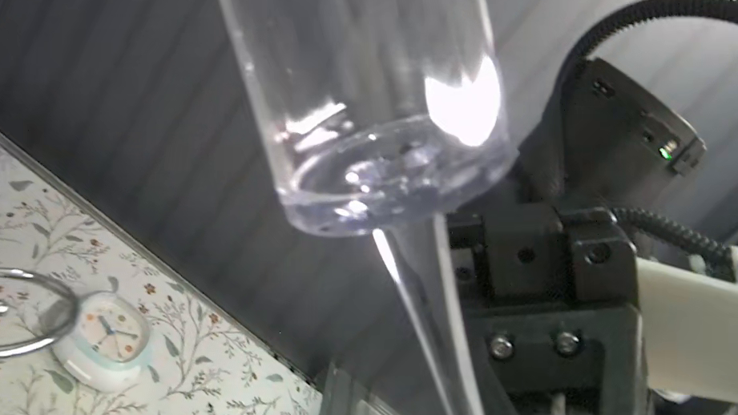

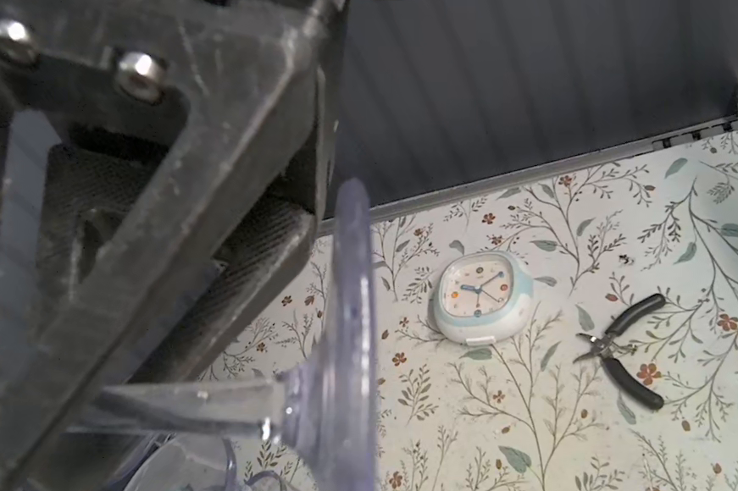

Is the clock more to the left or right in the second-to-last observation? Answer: Left
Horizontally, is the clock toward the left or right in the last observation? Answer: Right
